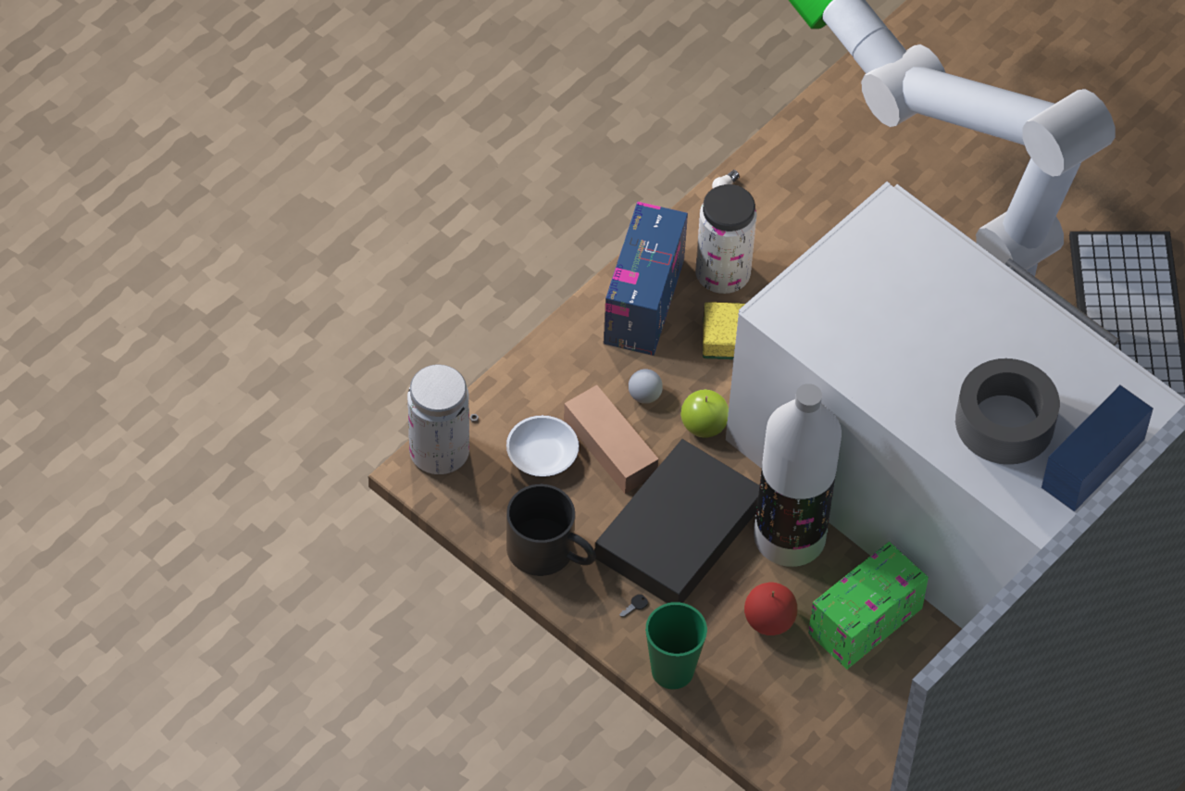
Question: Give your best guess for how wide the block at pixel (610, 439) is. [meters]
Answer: 0.06 m wide.

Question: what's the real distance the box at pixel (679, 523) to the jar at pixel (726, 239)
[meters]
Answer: Estimated: 0.38 m.

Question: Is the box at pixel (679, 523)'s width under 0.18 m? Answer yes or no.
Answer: Yes.

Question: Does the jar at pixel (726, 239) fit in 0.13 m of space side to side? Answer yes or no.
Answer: Yes.

